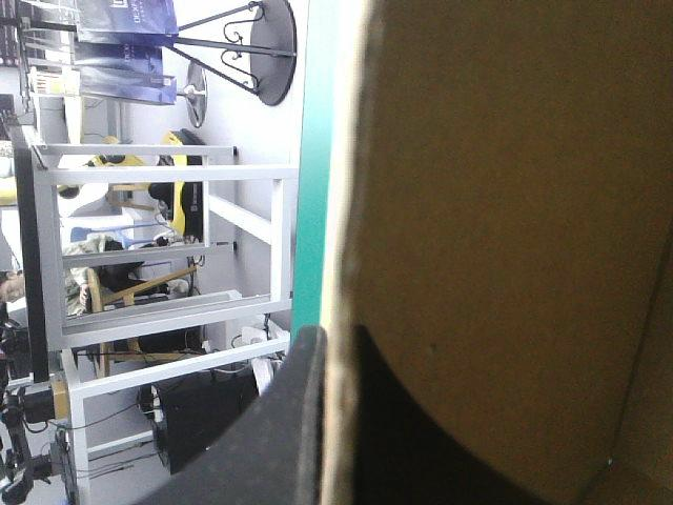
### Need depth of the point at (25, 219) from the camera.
1998 millimetres.

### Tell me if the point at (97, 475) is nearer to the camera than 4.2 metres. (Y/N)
Y.

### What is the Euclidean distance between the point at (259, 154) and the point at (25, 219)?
1806 millimetres.

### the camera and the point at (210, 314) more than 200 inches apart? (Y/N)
N.

